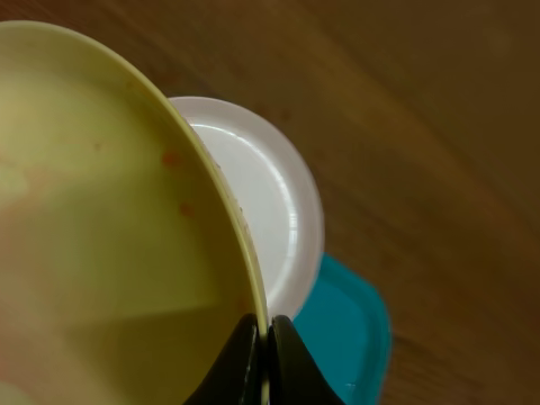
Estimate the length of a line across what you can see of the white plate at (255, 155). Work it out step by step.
Physical size ≈ 15.4 cm
Edges: (223, 101), (310, 288)
Apparent size = √((310 − 223)² + (288 − 101)²) = 206 px
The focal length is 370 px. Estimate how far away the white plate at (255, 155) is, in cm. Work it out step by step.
Depth = focal length × physical size / apparent size = 370 × 15.4 / 206 = 27.7 cm
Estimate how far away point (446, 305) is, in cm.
39.6
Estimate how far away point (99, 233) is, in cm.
11.1
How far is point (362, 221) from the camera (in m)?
0.365
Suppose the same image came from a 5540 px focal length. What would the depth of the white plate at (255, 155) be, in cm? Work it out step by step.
Depth = focal length × physical size / apparent size = 5540 × 15.4 / 206 = 414.2 cm
